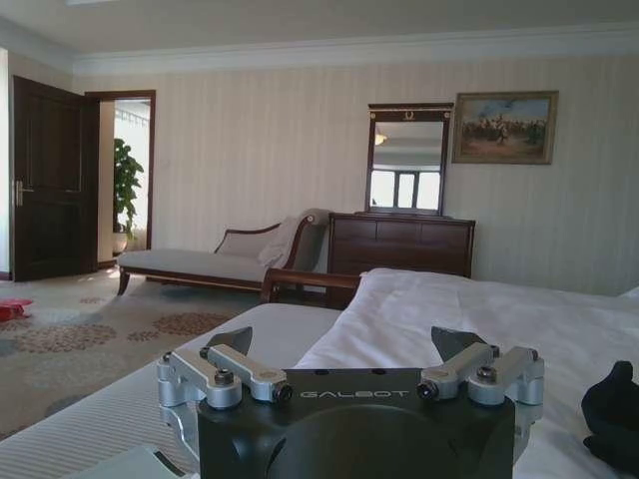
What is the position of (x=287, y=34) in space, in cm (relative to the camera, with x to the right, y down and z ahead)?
(-30.4, -191.8, 355.6)

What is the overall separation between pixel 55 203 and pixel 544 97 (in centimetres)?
477.2

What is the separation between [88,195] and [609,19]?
515.8cm

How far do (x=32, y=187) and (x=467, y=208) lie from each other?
4.179 m

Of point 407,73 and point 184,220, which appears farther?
point 184,220

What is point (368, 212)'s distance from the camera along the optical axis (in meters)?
3.627

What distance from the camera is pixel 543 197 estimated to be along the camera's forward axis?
329.6 cm

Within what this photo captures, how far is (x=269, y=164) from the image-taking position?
3897 millimetres

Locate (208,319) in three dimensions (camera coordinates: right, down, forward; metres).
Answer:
(-0.852, 0.568, 2.980)

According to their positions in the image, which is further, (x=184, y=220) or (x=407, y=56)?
(x=184, y=220)

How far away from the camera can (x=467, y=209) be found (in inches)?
136.21

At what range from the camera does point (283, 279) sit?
6.073ft

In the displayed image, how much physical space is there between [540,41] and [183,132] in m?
3.416

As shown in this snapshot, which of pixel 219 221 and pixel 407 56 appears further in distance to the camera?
pixel 219 221

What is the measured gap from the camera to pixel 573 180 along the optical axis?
3.228 metres

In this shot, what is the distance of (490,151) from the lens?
3369mm

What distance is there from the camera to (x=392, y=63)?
353.8 centimetres

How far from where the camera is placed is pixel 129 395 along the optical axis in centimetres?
85.4

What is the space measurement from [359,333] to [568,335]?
480 millimetres

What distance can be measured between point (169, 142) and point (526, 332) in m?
4.077

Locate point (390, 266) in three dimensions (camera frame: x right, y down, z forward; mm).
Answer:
(569, 178, 3183)
